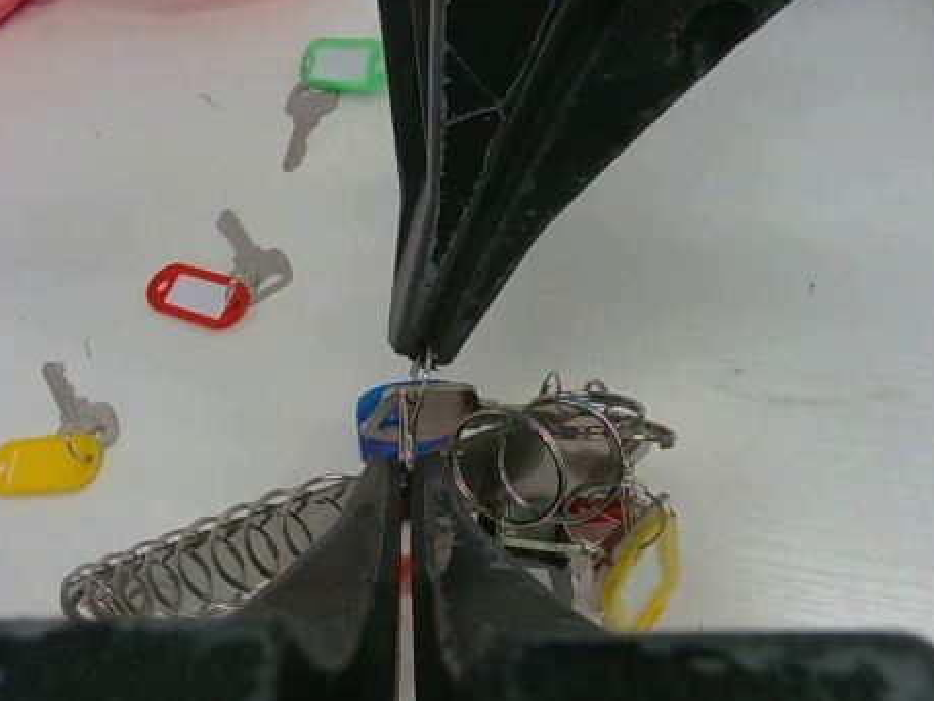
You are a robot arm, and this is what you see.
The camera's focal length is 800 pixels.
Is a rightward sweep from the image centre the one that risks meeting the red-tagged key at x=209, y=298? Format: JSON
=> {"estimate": "no"}
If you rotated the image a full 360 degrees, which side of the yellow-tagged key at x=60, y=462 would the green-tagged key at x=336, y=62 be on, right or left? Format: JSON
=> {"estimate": "right"}
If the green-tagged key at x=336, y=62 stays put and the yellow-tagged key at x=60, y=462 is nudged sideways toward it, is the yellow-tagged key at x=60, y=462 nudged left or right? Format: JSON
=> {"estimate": "right"}
